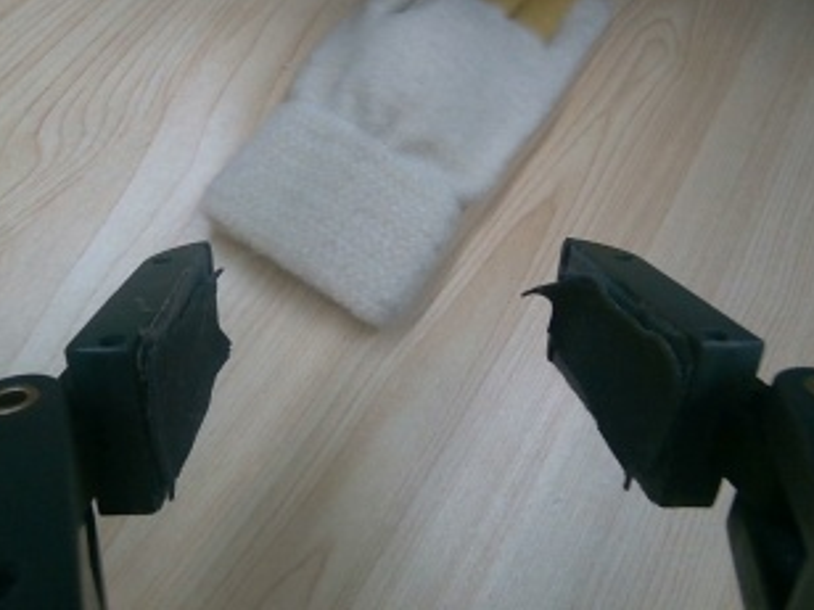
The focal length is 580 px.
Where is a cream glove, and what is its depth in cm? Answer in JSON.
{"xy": [429, 88], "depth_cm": 19.4}
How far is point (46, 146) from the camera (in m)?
0.198
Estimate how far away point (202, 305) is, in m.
0.094
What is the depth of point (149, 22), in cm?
22.4
